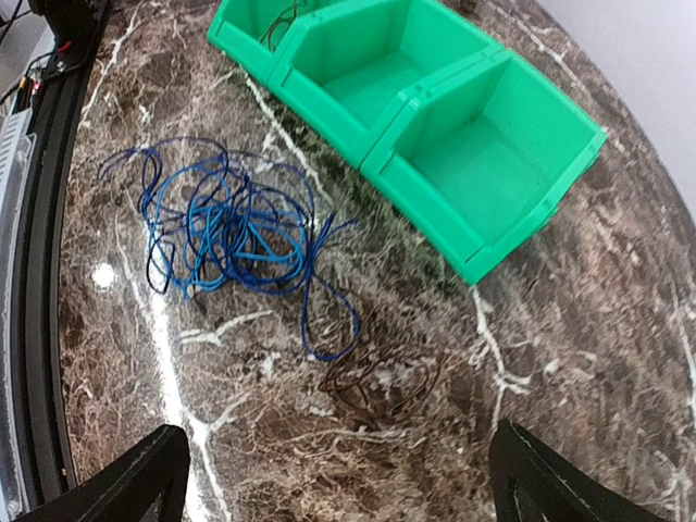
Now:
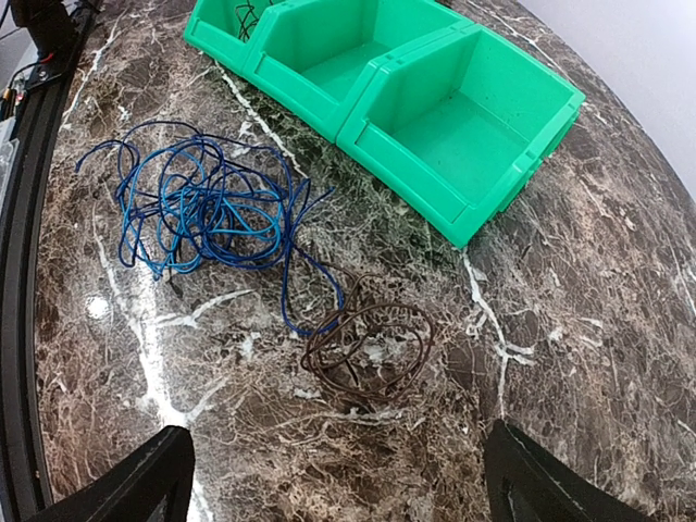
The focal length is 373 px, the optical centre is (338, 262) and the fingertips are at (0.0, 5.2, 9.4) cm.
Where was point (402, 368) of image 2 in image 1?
[409, 392]
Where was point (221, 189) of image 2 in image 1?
[245, 211]
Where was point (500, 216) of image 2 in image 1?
[512, 253]
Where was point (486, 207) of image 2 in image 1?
[500, 250]
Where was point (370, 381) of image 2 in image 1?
[378, 402]
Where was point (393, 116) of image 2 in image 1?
[417, 142]
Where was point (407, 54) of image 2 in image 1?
[437, 86]
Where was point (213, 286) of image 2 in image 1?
[236, 305]
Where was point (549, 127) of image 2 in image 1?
[568, 173]
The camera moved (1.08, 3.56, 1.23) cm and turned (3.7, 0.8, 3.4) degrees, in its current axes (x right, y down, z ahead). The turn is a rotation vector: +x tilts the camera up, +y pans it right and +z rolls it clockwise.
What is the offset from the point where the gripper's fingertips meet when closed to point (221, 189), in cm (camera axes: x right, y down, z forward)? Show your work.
Match in image 1: (245, 211)
Lens distortion: small
Without the rotation = (245, 211) rotated by (-3.7, -0.8, -3.4) degrees = (238, 241)
Shift in y = 241 − 189 = 52 px
Pixels from centre = 241 − 262 = -21 px
Depth = (focal length × move down − pixels from centre × move ahead) / shift = (373 × 3.56 − (-21) × 1.23) / 52 = (1327.88 − (-25.83)) / 52 = 1353.71 / 52 = 26.0 cm
Right of the camera ≈ -8.5 cm
Down from the camera ≈ -5.3 cm
From the fingertips = (right, down, depth) − fingertips = (-8.5, -5.3, 26.0) − (0.0, 5.2, 9.4) = (-8.5, -10.5, 16.6) cm
Between the fingers? no
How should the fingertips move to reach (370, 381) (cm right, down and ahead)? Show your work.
Match in image 1: (378, 402)
Lens distortion: too large to triangulate
Estimated depth ≈ 22.1 cm
Right of the camera ≈ 2.0 cm
Down from the camera ≈ 7.3 cm
From the fingertips = (right, down, depth) − fingertips = (2.0, 7.3, 22.1) − (0.0, 5.2, 9.4) = (2.0, 2.1, 12.7) cm
Between the fingers? no
